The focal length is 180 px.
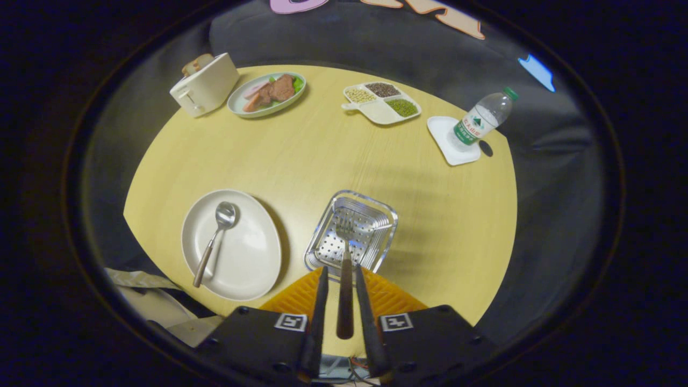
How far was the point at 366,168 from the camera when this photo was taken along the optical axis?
1.024 ft

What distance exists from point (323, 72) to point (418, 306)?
0.61m

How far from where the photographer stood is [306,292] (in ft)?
0.32

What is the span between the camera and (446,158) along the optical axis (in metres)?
0.32

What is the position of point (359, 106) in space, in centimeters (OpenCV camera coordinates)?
(2.5, -23.4, 33.2)

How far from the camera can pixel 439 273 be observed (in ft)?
0.90

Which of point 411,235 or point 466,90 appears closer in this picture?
point 411,235

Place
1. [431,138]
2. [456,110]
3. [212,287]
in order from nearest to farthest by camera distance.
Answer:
[212,287], [431,138], [456,110]

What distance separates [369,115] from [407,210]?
9.25 inches

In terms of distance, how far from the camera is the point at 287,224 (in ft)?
0.92

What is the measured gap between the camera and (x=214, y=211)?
25.8cm

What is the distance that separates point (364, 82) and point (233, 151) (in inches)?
15.61

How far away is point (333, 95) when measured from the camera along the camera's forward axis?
0.36m

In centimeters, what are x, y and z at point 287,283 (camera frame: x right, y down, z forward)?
(-10.0, 15.9, 25.2)

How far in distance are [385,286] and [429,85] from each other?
2.056ft

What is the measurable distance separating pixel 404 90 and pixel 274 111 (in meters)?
0.35

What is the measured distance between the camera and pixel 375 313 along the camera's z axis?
0.248 feet

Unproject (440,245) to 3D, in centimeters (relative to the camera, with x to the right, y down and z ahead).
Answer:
(17.3, 9.6, 28.7)

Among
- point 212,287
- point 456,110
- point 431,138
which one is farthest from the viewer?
point 456,110

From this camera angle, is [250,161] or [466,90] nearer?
[250,161]

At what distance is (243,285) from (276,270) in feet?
0.28

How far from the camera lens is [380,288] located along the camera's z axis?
4.08 inches
